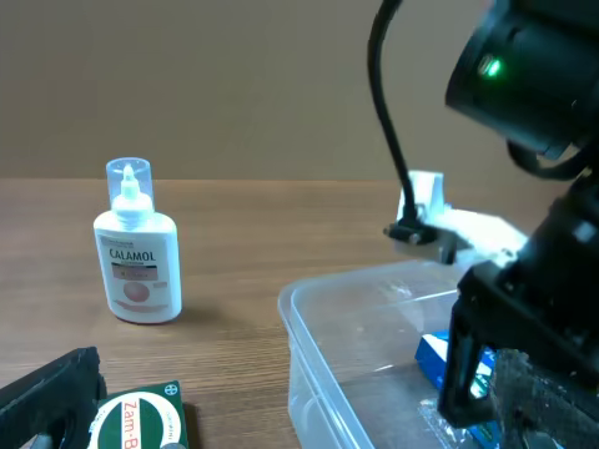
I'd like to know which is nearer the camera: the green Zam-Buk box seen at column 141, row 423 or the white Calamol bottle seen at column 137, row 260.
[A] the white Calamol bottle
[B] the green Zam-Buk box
B
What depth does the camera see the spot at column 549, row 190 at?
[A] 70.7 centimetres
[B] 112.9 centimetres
A
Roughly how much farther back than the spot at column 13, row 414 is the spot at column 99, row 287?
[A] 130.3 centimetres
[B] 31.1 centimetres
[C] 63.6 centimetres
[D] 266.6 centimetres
B
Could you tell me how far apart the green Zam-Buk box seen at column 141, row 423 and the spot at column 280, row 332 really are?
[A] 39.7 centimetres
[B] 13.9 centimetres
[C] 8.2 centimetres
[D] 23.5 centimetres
B
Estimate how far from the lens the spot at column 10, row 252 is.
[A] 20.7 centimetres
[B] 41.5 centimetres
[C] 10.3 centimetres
B
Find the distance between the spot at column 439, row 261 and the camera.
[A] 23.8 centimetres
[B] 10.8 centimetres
A
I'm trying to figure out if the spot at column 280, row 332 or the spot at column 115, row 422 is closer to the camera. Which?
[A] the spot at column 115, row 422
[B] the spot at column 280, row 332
A
